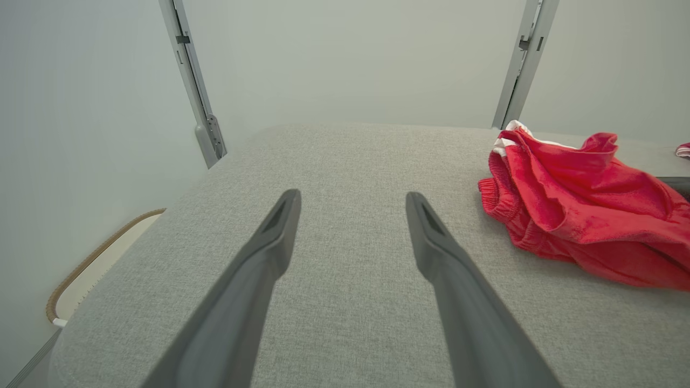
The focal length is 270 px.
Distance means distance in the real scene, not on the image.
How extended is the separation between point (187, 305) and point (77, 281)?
46.8 centimetres

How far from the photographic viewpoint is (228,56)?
0.83 metres

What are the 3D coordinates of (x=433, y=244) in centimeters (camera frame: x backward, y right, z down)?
(-8.4, 2.8, 1.9)

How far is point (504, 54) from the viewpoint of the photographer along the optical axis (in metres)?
0.72

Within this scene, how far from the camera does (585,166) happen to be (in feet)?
0.77

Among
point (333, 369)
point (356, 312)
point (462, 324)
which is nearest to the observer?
point (462, 324)

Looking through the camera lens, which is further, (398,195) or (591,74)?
(591,74)

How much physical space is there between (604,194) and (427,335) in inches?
8.13

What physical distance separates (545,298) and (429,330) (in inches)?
4.02

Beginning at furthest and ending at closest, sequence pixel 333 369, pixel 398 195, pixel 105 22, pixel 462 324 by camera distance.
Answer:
pixel 105 22, pixel 398 195, pixel 333 369, pixel 462 324

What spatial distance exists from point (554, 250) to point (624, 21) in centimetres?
81.8

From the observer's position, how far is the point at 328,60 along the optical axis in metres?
0.79

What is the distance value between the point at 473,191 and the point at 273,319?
257mm

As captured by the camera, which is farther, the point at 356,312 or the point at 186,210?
the point at 186,210

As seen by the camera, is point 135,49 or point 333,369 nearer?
point 333,369

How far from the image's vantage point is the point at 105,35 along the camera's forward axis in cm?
51.9

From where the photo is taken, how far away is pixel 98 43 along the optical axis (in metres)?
0.51

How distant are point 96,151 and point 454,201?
67.7 centimetres

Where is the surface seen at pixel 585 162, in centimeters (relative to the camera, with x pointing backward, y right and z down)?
(-23.3, 21.8, -2.1)

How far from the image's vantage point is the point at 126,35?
570mm

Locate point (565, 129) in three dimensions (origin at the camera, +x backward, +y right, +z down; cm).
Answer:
(-79.2, 67.7, -17.3)

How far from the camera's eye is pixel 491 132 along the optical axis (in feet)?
1.55

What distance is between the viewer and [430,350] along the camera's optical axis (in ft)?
0.62
